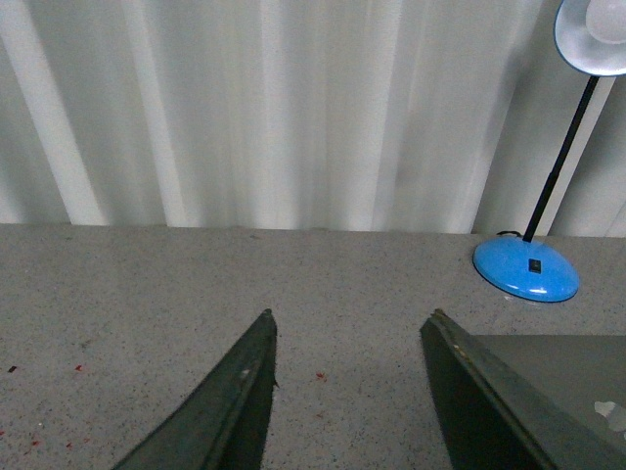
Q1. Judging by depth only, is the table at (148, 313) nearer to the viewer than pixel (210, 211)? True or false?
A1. True.

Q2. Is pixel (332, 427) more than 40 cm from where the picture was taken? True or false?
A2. False.

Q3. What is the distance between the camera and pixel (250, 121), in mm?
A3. 545 mm.

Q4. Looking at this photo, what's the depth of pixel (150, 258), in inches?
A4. 21.9 in.

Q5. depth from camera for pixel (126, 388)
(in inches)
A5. 14.5 in.

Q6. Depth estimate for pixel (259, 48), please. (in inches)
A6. 19.1 in.

